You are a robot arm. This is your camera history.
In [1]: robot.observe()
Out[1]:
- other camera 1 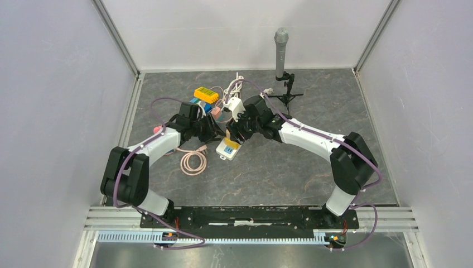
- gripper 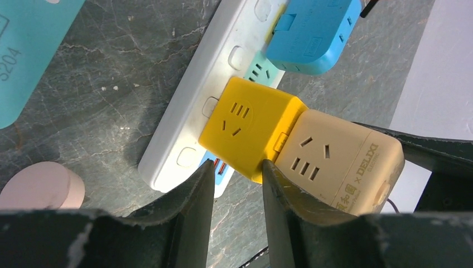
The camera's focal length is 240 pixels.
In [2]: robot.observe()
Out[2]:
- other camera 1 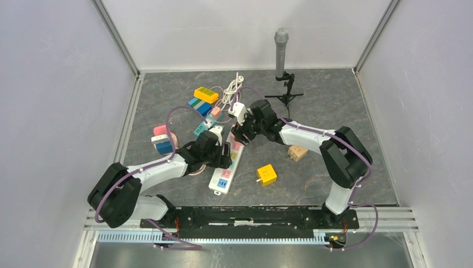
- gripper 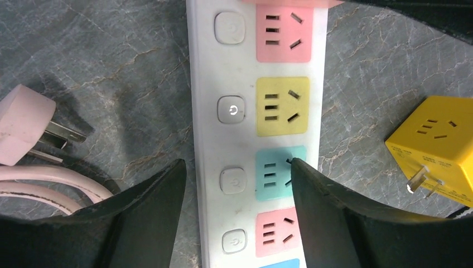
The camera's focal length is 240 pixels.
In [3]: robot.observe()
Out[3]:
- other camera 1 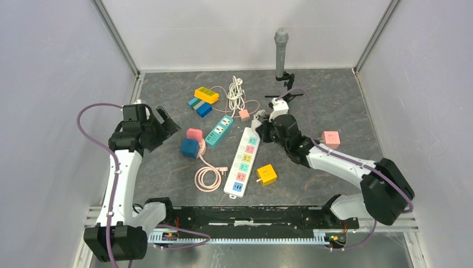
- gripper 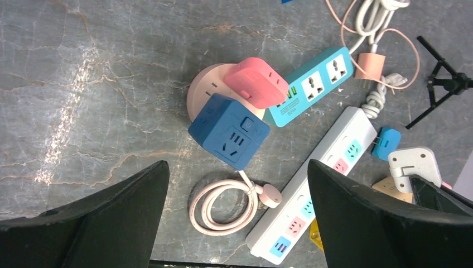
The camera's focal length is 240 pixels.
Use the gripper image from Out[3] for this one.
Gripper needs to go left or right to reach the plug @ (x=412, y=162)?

Right.

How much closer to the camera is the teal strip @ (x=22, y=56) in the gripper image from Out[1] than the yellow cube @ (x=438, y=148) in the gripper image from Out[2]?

7.0 centimetres.

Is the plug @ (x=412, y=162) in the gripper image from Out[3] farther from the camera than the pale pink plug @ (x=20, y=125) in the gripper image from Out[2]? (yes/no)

Yes.

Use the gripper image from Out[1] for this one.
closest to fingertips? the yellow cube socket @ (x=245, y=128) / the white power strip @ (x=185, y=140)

The yellow cube socket.

